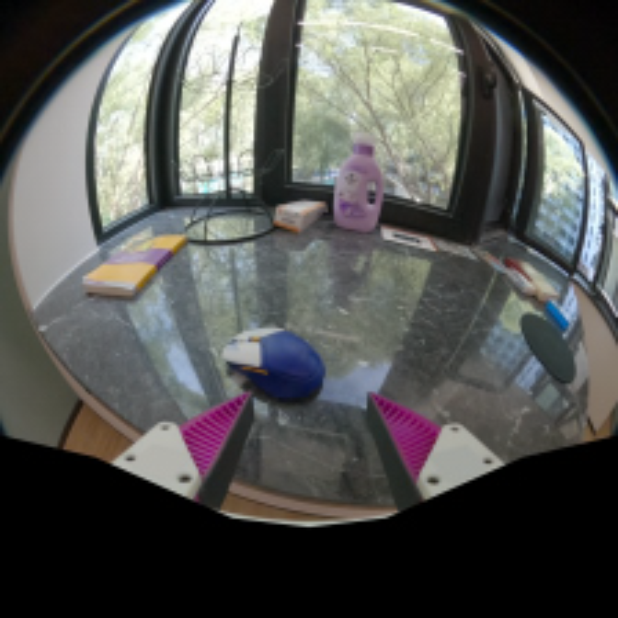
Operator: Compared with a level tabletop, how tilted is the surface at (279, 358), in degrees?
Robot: around 21 degrees
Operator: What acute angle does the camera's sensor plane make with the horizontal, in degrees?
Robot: around 52 degrees
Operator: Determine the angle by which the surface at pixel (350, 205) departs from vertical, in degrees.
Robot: around 1 degree
